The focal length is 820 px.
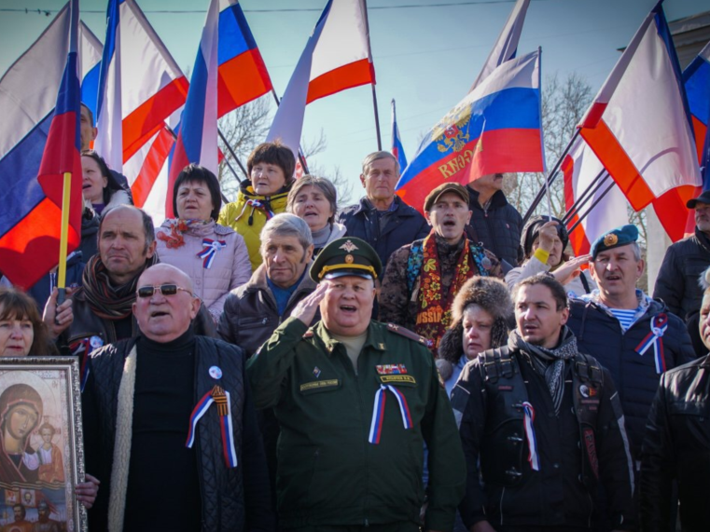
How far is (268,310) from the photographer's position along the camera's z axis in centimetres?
516

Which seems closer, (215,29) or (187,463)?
(187,463)

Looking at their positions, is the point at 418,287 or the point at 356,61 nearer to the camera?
the point at 418,287

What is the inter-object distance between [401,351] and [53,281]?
2.65 metres

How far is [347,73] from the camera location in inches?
350

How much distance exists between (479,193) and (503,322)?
2342 mm

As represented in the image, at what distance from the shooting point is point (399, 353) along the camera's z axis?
454 centimetres

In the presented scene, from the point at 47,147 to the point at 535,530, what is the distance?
12.7 ft

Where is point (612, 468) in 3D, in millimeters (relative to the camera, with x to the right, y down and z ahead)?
(1480, 1167, 4810)

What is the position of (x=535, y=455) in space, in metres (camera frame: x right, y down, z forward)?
(1.01, 1.05, 4.63)

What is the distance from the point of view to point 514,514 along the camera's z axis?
4.55m

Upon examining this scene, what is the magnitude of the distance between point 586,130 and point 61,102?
194 inches

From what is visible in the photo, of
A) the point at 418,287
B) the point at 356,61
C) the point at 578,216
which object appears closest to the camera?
the point at 418,287

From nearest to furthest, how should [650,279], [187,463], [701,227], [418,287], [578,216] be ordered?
[187,463] → [418,287] → [701,227] → [578,216] → [650,279]

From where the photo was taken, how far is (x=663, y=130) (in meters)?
7.96

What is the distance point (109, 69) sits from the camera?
28.4ft

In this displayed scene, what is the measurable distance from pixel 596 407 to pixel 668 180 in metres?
3.76

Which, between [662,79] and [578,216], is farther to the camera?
[578,216]

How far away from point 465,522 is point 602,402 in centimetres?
106

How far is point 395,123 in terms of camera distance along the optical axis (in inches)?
573

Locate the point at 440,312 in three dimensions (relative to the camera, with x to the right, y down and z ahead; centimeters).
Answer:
(63, 34, 609)

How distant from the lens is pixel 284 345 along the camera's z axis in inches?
169

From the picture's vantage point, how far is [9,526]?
3529 millimetres
